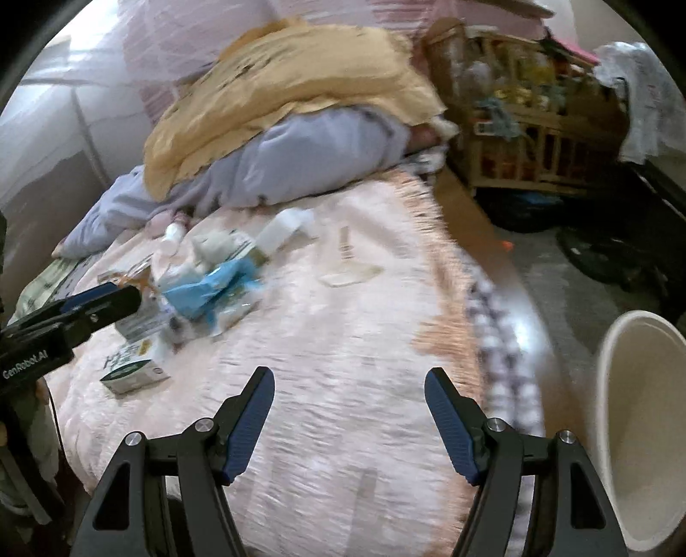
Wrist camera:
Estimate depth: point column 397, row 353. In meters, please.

0.197 m

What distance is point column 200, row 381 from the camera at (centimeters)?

23.1 cm

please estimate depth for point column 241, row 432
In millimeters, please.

76 mm

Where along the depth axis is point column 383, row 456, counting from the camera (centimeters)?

15.1 cm

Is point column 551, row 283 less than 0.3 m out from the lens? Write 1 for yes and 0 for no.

0

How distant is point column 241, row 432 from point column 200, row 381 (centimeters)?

19.5 cm

